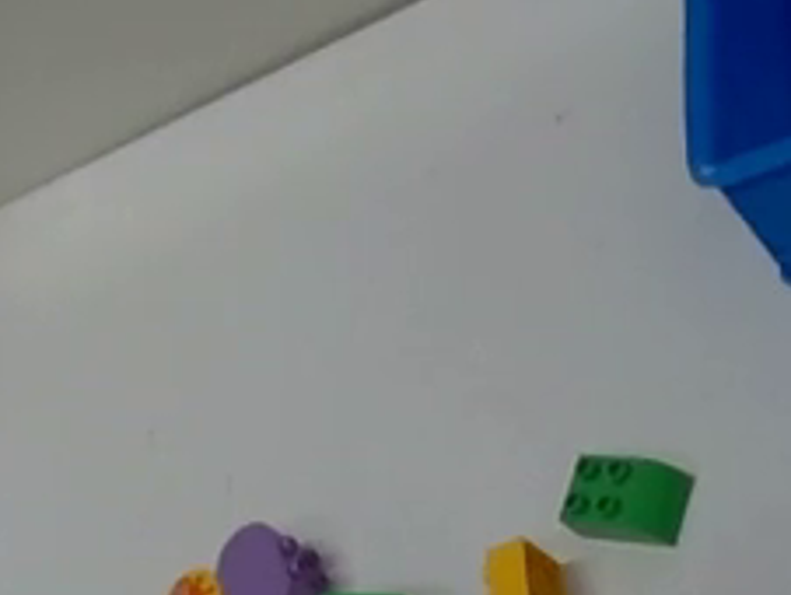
If the photo were rotated a quarter turn counterclockwise, would the purple lego near (271,579) end up nearer the top or bottom?
bottom
If a robot told to pick up whichever of the green square brick near (628,498) or the purple lego near (271,579) is on the left grabbed the wrong one, which did it grab?
the green square brick
